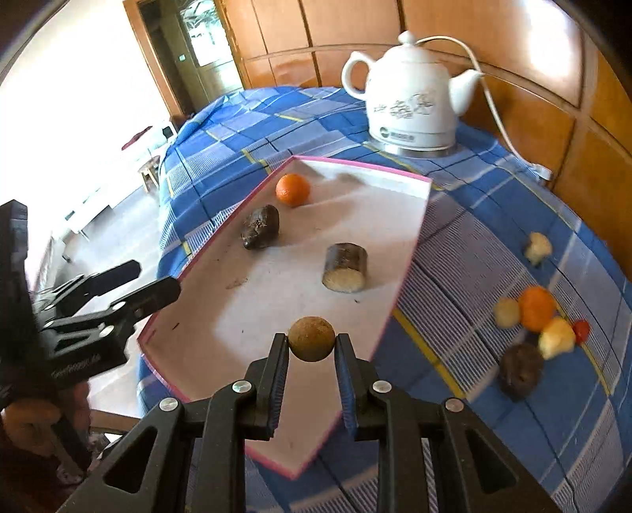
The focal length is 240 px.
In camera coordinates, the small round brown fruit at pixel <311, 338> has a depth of 11.2 cm.
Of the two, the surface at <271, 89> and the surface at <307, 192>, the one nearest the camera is the surface at <307, 192>.
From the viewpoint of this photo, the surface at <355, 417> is 7.0 cm away.
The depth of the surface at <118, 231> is 145.7 cm.
